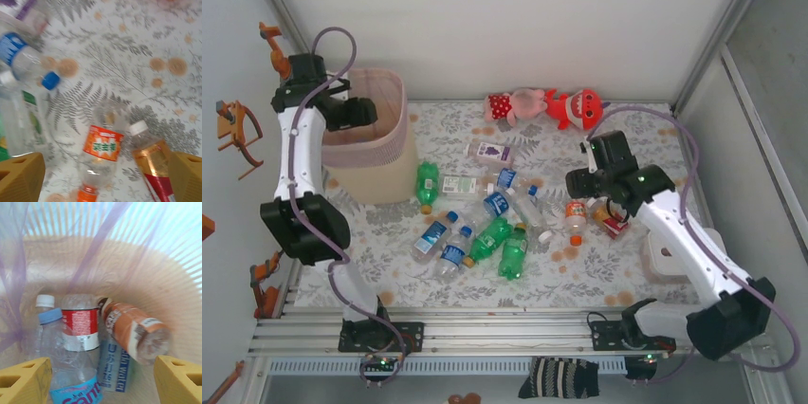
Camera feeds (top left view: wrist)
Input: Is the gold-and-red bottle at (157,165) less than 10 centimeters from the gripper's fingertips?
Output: No
